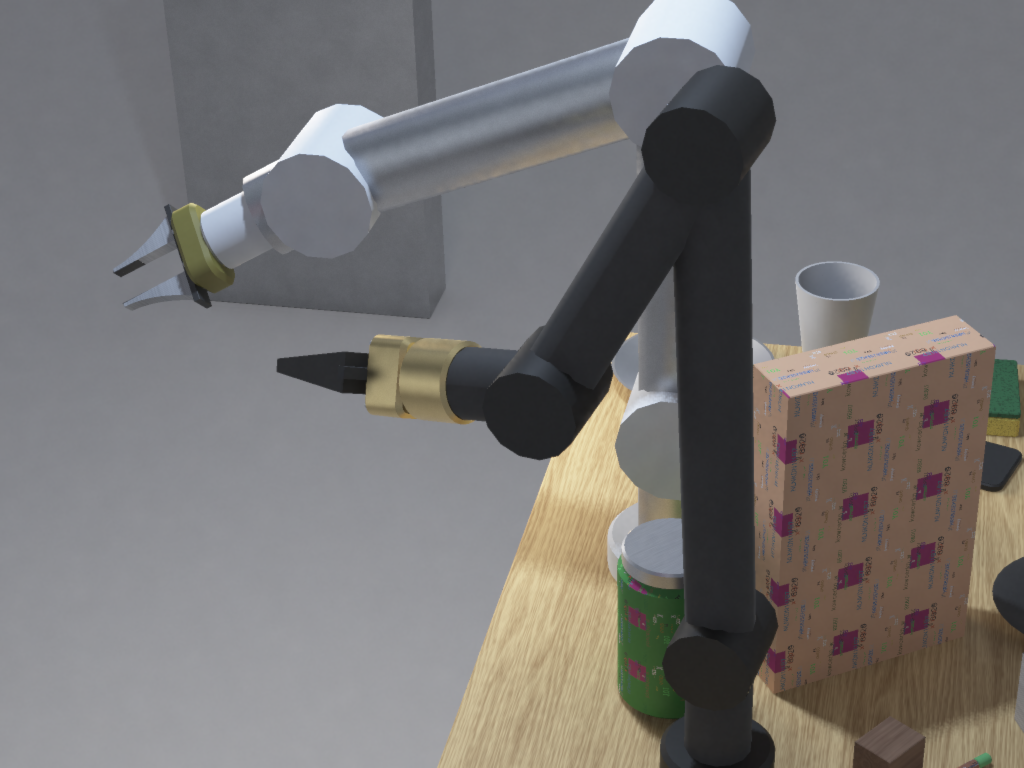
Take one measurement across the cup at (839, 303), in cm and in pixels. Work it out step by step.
Real span: about 7.8 cm
Edge pixels: (798, 308), (875, 300)
Span in the image = sqrt((875 - 798)^2 + (308 - 300)^2) = 77 px
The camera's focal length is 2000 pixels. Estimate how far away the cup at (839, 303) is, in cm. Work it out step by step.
Distance = focal length * real span / span in the image = 2000 * 7.8 / 77 = 202.6 cm
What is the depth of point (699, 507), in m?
1.410
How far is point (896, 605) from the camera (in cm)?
165.4
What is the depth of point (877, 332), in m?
3.981
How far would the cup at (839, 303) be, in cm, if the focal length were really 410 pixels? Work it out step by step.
Distance = focal length * real span / span in the image = 410 * 7.8 / 77 = 41.5 cm
